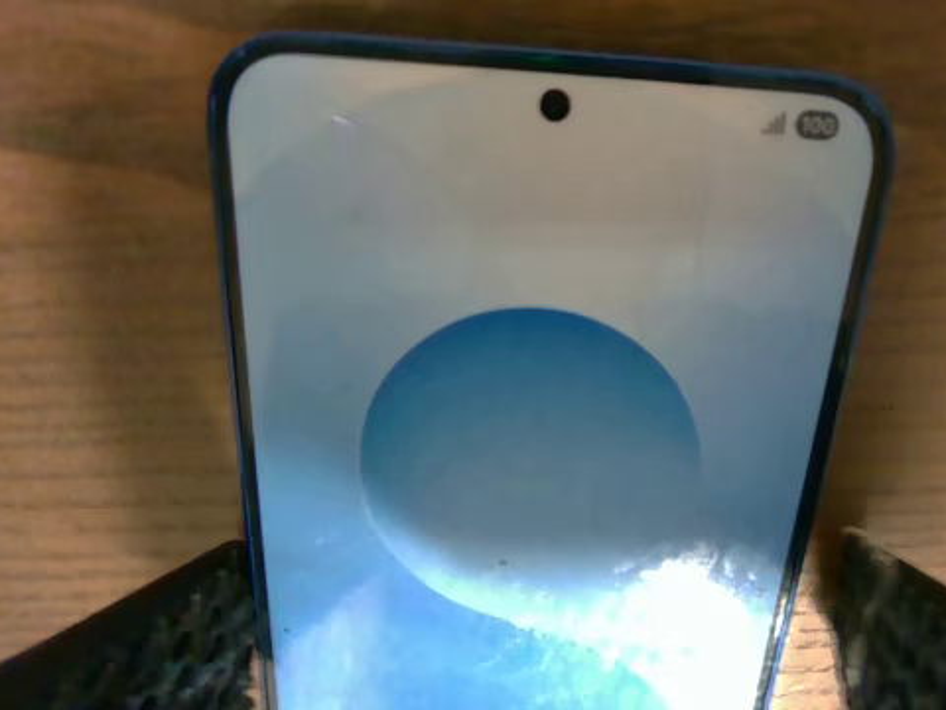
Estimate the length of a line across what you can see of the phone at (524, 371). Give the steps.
True size ≈ 7.5 cm
Edge pixels: (233, 371), (844, 371)
Size in the image = 844 - 233 = 611 px
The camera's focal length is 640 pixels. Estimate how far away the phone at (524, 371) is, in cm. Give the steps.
Depth = focal length * true size / size in the image = 640 * 7.5 / 611 = 7.9 cm
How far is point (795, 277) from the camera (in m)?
0.075
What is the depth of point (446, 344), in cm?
7.5
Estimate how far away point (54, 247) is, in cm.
8.0
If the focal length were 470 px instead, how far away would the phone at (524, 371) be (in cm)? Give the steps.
Depth = focal length * true size / size in the image = 470 * 7.5 / 611 = 5.8 cm
